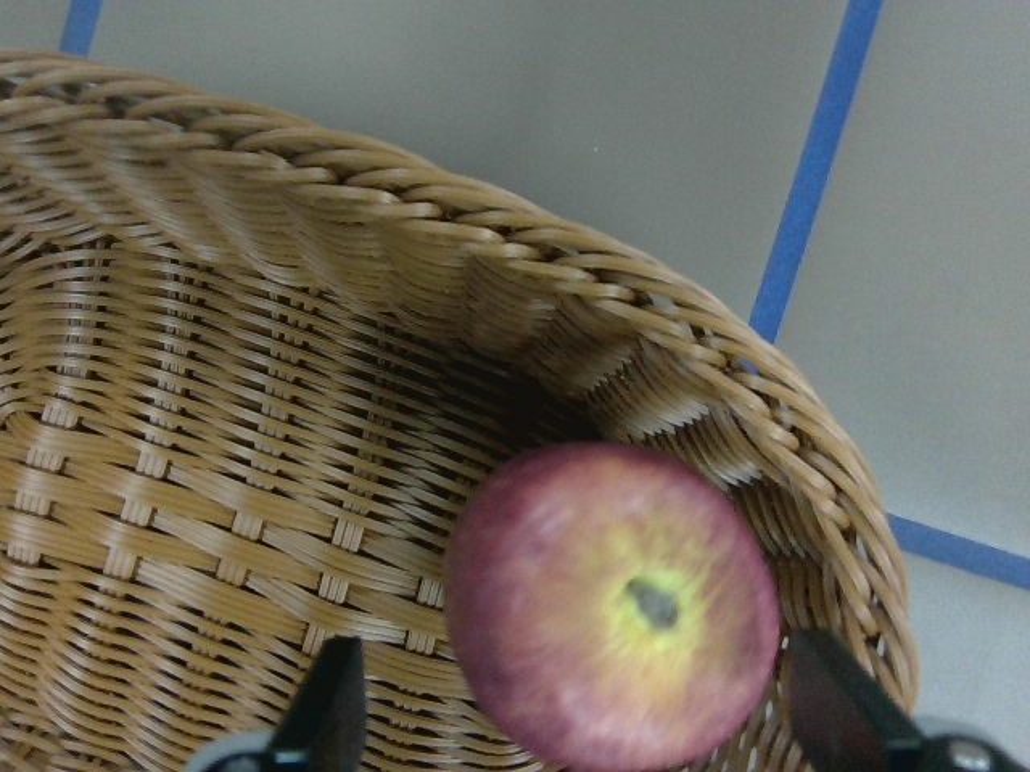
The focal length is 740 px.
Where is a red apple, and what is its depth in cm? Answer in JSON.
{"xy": [613, 603], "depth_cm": 16.7}
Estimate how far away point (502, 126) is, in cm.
23.2
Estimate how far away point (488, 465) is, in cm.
22.4
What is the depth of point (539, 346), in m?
0.201
